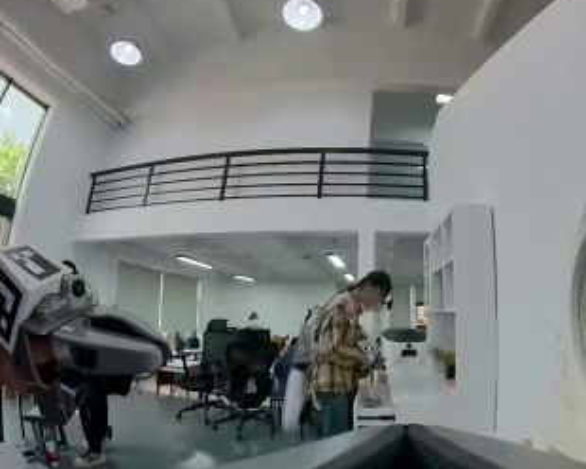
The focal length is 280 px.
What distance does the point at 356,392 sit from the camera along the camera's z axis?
1625 millimetres

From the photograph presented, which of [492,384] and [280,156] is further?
[280,156]

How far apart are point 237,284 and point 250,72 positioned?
4356 mm

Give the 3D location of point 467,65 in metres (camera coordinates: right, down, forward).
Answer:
(2.646, -3.014, 3.911)

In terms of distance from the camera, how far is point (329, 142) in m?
4.426

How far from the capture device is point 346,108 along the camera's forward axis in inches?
177.53

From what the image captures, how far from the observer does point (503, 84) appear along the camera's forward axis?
4.078 feet

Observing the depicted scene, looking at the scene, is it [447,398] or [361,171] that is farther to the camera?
[361,171]

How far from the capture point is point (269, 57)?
16.239 ft

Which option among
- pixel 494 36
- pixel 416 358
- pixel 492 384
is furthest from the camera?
pixel 494 36

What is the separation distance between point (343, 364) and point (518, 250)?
1.210m

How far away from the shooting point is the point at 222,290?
692.8 cm

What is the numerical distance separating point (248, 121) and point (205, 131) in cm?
76.8

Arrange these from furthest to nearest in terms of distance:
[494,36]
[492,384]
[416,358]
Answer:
[494,36] → [416,358] → [492,384]

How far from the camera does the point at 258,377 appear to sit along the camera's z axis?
9.105 ft

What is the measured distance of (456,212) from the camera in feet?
4.834

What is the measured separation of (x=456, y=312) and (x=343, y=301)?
2.283 feet

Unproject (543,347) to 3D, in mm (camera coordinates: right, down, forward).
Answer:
(900, 416, 722)

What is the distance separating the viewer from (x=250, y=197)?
4413mm

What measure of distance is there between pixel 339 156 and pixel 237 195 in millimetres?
1612

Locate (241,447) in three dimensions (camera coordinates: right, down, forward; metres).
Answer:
(-0.616, 1.872, 2.321)

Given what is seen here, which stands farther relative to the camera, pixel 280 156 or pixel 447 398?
pixel 280 156

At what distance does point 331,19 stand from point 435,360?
558.6cm
